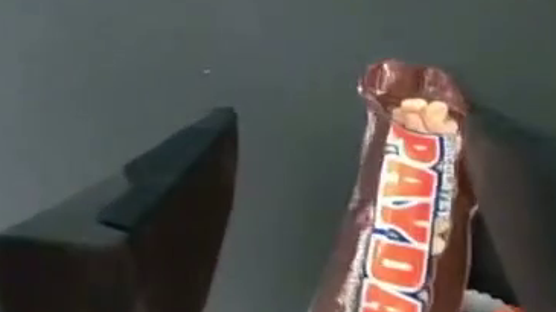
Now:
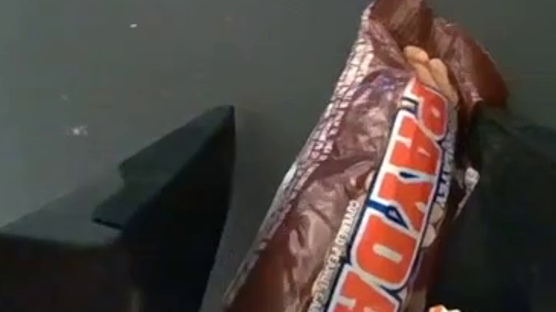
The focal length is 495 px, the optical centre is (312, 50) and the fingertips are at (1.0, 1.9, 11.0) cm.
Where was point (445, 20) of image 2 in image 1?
[437, 69]
